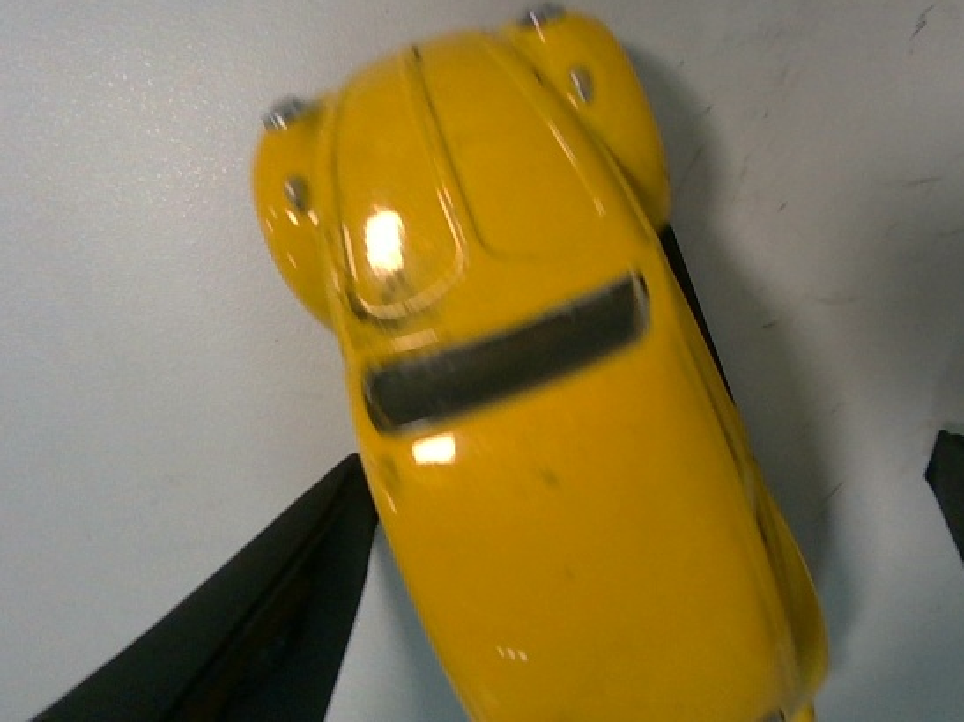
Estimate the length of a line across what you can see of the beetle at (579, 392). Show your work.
Actual span ~ 4.1 cm
Opposite edges: (365, 466), (708, 349)
Apparent span = sqrt((708 - 365)**2 + (466 - 349)**2) = 362 px
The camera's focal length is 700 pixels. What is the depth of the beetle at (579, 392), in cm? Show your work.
Distance from the camera = focal length * actual span / apparent span = 700 * 4.1 / 362 = 7.9 cm
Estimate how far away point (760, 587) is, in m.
0.077
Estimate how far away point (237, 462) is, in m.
0.108
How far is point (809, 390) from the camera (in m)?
0.107
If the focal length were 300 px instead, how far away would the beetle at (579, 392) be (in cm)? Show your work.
Distance from the camera = focal length * actual span / apparent span = 300 * 4.1 / 362 = 3.4 cm
